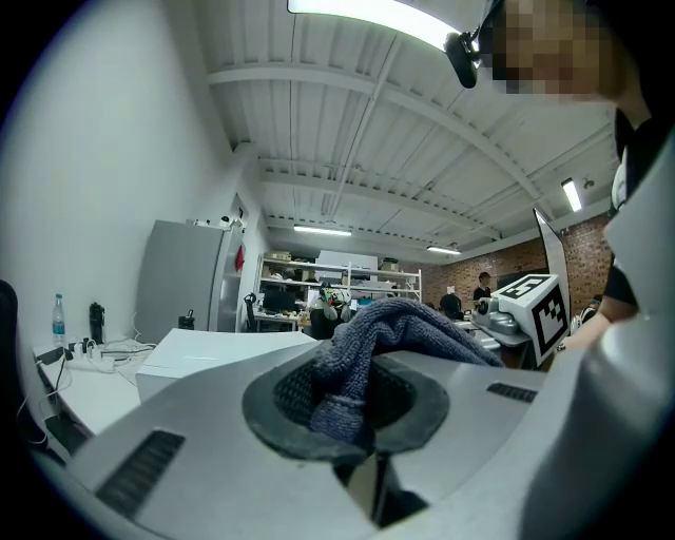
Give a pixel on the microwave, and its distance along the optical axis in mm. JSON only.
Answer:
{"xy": [211, 354], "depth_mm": 269}

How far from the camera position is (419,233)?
3901mm

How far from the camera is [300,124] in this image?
1.421 meters

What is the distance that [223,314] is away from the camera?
80.6cm

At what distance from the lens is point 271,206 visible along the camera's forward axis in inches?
124.49

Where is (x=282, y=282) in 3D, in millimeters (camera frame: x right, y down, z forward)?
(-1243, 383, 3364)

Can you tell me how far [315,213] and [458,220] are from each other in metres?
3.054

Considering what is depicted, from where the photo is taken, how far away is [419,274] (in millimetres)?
3965

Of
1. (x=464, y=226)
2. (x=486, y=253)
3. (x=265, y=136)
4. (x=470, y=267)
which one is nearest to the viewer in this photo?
(x=265, y=136)

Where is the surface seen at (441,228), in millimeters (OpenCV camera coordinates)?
(2491, -886, 3447)

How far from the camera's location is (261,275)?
322.9cm

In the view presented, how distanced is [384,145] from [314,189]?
1.172m

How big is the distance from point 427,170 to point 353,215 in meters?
1.789

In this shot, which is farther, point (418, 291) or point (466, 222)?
point (418, 291)

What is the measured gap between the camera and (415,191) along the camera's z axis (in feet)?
7.855

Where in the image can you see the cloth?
(402, 336)

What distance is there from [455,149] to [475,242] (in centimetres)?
354.1

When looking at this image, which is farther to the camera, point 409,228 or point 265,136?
point 409,228

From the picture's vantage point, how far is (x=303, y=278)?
3.687 metres
